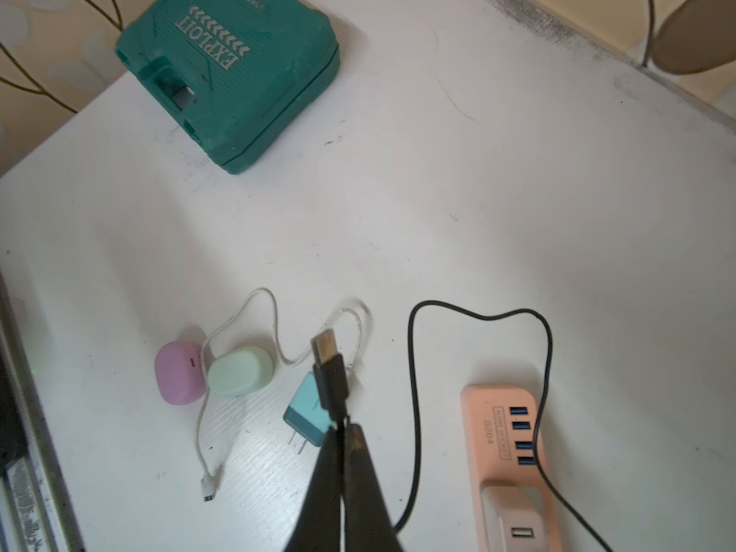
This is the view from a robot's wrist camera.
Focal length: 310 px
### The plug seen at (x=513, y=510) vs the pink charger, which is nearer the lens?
the plug

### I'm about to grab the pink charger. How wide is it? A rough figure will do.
4 cm

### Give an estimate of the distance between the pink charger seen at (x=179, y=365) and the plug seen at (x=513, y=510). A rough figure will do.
29 cm

